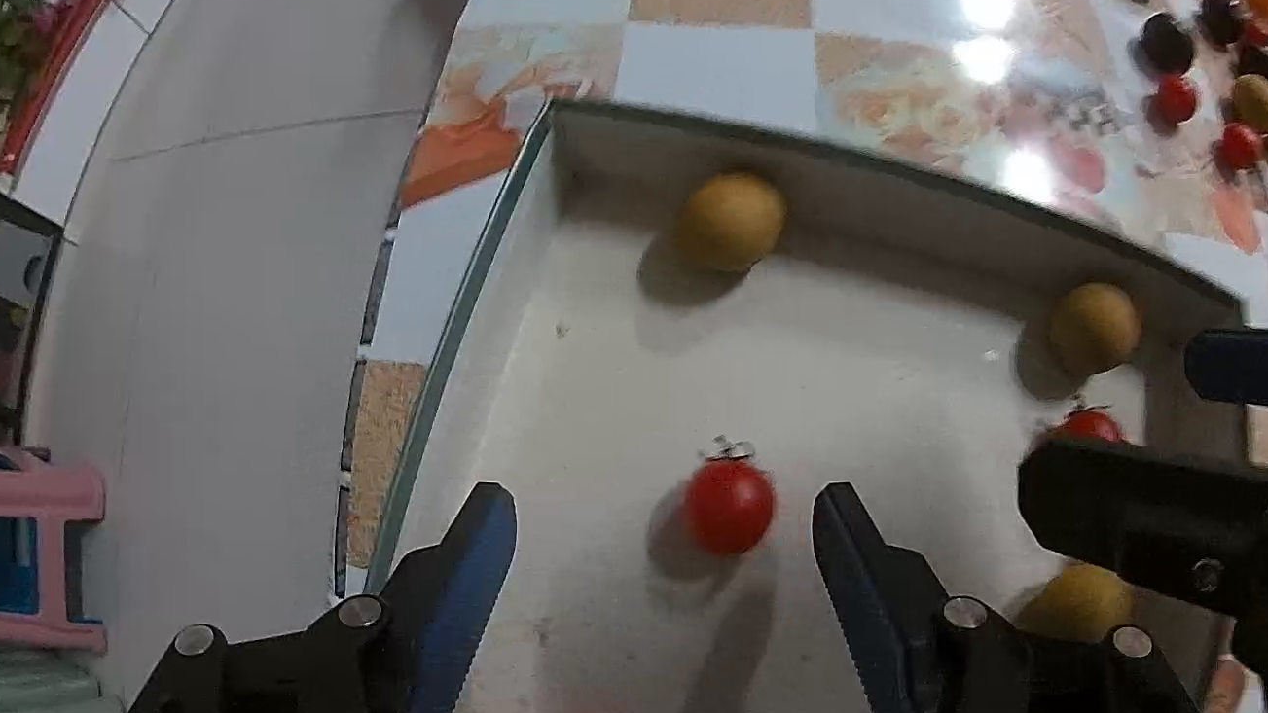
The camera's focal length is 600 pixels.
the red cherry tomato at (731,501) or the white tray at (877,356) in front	The red cherry tomato
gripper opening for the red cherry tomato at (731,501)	0.020 metres
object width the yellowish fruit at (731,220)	0.025 metres
